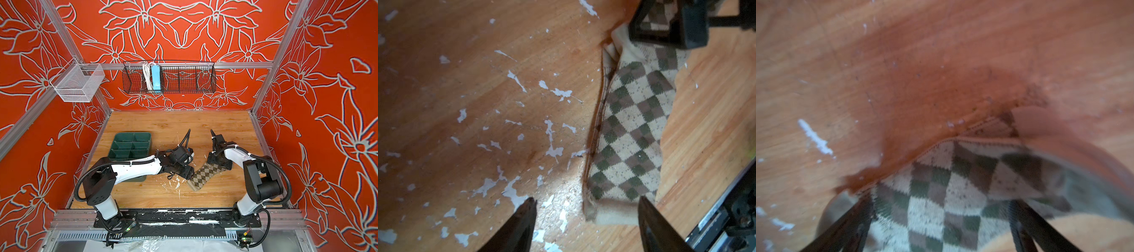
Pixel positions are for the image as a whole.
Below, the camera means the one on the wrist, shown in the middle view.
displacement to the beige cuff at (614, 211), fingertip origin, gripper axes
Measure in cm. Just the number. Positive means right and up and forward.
2.9, -4.7, 2.6
